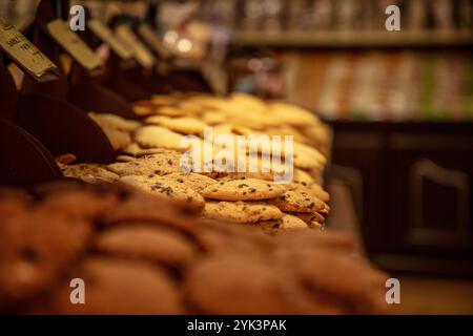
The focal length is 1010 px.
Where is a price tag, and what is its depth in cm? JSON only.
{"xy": [75, 46], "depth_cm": 91.1}
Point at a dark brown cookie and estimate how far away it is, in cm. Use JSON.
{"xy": [118, 289], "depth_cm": 54.1}
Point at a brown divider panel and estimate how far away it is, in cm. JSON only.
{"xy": [64, 128], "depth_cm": 80.5}
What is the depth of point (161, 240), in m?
0.557
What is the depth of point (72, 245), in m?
0.552
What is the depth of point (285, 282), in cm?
56.3
